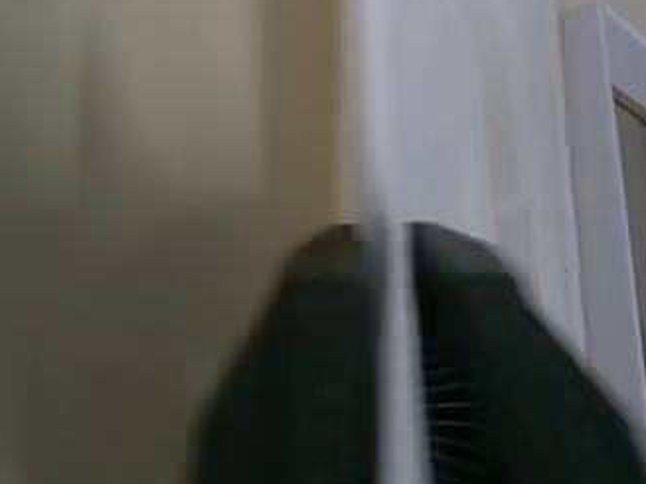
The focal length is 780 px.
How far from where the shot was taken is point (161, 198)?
104 mm

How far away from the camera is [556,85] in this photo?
18.0 centimetres

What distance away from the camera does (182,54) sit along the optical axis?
110 mm

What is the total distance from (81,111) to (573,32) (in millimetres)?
134

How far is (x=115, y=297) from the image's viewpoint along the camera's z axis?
0.10 m

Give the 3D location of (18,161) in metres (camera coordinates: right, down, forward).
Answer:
(-0.035, -0.009, 0.091)

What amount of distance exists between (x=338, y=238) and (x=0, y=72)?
0.144 feet

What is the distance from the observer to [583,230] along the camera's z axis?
170 millimetres

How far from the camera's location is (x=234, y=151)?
11.4cm

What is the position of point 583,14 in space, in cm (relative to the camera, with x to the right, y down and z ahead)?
(6.4, -5.6, 19.1)

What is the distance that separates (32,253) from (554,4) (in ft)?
0.49

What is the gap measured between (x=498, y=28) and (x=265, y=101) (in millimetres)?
69

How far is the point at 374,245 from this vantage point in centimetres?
8.9

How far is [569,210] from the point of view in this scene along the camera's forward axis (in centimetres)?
17.1

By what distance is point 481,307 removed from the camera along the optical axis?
7.5 centimetres

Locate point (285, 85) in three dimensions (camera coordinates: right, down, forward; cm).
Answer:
(-0.6, -2.5, 12.4)

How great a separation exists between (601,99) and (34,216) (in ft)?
0.44
